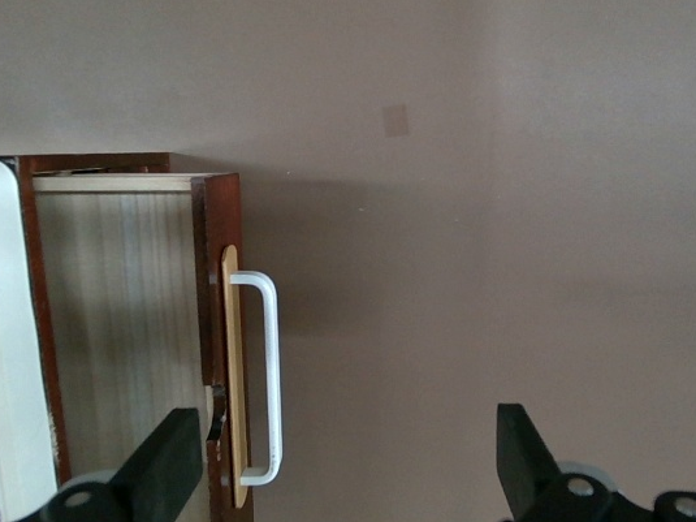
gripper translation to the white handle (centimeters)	8.6 left, 17.6 down, 20.2 forward
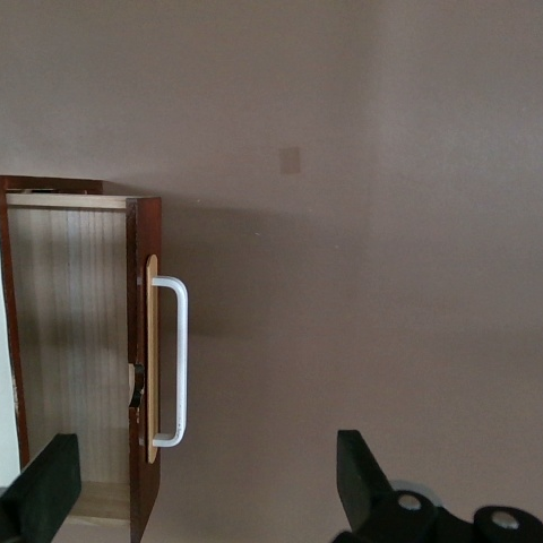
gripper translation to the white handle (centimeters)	6.0 left, 14.8 down, 24.2 forward
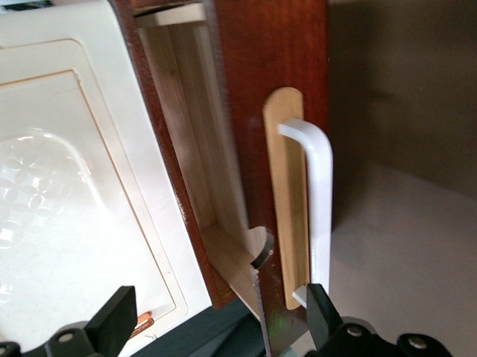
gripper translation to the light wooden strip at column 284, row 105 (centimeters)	3.8 right, 9.6 up, 2.6 forward
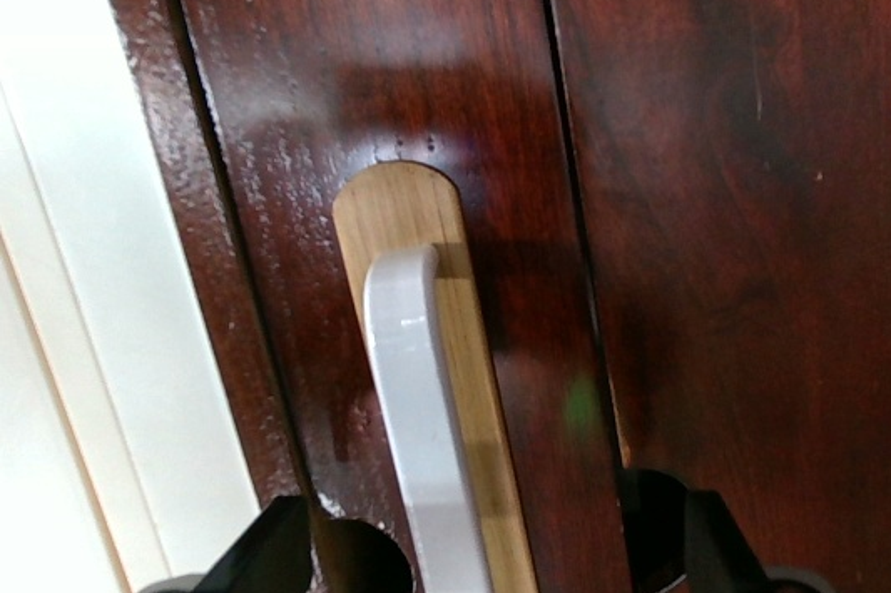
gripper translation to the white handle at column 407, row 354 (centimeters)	1.4 left, 4.0 up, 2.9 back
